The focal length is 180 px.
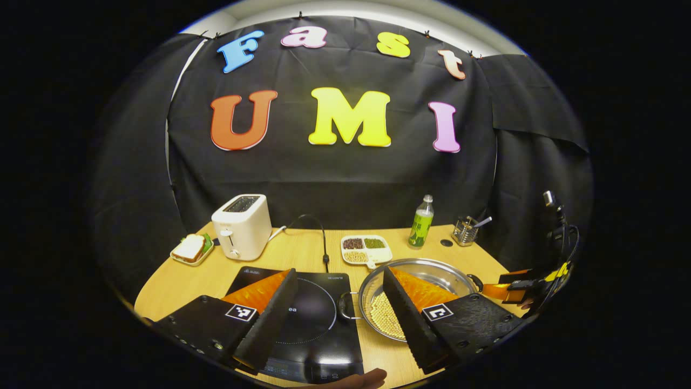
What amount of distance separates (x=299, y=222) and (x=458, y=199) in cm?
79.0

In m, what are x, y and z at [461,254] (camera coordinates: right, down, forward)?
(0.417, 0.229, 0.478)

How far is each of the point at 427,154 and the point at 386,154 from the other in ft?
0.672

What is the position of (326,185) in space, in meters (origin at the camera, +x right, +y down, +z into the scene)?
(-0.074, -0.058, 0.714)

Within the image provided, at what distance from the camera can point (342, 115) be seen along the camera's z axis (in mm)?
642

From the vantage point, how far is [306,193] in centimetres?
71.3

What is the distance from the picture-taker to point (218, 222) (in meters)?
0.358

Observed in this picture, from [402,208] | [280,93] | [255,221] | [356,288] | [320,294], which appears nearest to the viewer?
[320,294]

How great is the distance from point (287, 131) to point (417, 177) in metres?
0.612

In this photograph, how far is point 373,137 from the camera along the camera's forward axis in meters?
0.687

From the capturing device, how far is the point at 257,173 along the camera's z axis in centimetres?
64.8

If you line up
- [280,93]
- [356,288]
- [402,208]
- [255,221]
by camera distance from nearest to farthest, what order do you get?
1. [356,288]
2. [255,221]
3. [280,93]
4. [402,208]

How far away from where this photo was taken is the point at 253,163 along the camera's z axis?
632mm

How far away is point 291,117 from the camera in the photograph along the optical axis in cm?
61.1

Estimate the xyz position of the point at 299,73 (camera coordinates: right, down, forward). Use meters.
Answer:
(-0.192, -0.609, 0.549)

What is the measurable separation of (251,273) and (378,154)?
0.665 meters

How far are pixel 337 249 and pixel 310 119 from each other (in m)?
0.568

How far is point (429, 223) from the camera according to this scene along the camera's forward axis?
1.626ft

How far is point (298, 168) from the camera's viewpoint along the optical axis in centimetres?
67.9

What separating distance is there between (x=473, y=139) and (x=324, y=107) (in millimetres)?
759

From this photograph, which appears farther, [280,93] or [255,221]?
[280,93]

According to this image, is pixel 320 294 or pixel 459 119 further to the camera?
pixel 459 119

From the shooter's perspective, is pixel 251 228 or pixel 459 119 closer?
pixel 251 228
